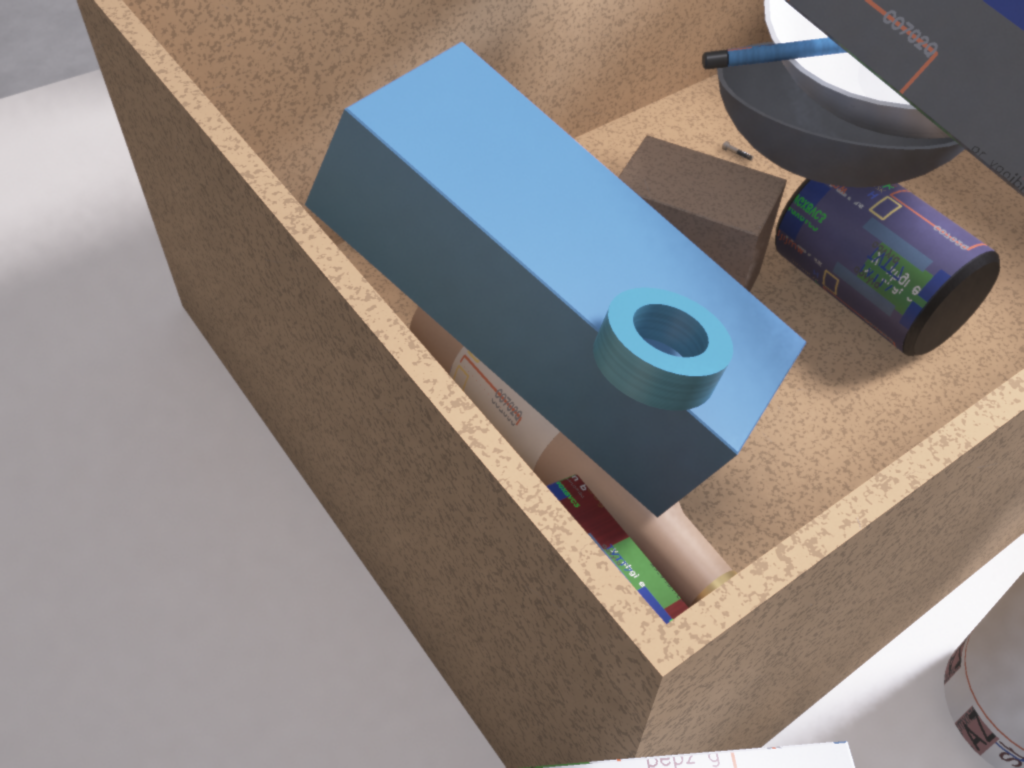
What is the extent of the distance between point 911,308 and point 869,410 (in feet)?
0.203

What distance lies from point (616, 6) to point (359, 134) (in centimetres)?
29.9

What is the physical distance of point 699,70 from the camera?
2.478 feet

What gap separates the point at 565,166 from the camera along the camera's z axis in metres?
0.467

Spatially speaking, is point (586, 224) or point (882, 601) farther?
point (586, 224)

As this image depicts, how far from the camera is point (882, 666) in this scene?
47.7 centimetres

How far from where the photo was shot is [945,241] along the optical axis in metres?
0.551

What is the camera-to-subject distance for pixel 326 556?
508 millimetres

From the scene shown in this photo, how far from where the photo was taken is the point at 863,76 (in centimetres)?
58.2

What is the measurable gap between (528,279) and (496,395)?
0.330 feet

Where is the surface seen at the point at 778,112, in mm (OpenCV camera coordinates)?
(164, -167, 615)

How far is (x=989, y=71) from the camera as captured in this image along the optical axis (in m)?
0.426

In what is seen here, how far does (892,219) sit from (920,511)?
0.304 m

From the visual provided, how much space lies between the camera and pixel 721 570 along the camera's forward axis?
17.94 inches

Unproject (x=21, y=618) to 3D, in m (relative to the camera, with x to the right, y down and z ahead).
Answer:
(-0.237, 0.113, 0.484)

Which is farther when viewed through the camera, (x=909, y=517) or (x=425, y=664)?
(x=425, y=664)

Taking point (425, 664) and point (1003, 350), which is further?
point (1003, 350)
